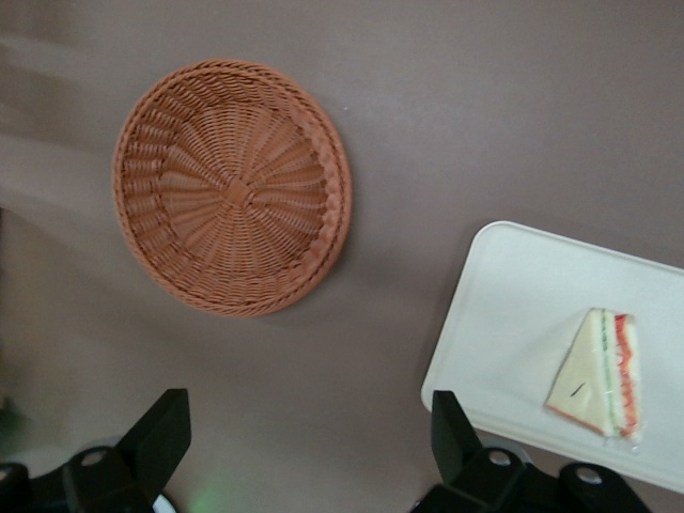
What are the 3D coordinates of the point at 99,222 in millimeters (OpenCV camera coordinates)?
(-339, -54, 570)

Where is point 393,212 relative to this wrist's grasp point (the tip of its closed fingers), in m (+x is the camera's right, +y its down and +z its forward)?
(0.072, -0.113, 0.342)

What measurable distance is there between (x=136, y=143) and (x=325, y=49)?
0.819ft

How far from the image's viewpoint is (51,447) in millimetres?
662

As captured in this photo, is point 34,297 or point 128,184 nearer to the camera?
point 128,184

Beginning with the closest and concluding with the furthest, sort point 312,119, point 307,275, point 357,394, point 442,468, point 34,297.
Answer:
point 442,468
point 312,119
point 307,275
point 357,394
point 34,297

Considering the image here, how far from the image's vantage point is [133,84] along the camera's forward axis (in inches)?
20.59

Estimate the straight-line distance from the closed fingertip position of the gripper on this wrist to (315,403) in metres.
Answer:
0.437

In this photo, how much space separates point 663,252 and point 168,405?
54.2 cm

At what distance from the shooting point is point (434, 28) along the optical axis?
1.505 feet

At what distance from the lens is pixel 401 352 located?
0.541 m

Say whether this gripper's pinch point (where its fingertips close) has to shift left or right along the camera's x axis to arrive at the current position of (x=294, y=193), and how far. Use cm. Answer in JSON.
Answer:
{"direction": "left", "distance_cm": 4.9}

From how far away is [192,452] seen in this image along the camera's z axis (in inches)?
24.54

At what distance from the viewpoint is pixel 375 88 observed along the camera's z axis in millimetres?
480

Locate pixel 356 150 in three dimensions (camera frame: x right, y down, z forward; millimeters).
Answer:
(14, -134, 497)

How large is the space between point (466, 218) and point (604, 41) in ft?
0.760

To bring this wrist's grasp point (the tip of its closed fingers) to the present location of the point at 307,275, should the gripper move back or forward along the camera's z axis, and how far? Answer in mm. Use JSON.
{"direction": "forward", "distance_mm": 316}

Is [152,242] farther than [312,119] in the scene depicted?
Yes

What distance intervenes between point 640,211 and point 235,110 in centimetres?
48.2

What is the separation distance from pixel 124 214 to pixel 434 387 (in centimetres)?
44.7

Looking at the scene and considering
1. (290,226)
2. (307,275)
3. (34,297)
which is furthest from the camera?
(34,297)

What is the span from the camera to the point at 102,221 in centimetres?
56.9

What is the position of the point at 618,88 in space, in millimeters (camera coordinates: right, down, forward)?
(295, -188, 444)

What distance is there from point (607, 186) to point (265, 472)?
59.3cm

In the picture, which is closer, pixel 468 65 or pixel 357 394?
pixel 468 65

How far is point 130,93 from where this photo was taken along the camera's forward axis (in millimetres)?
526

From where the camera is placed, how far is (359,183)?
0.505m
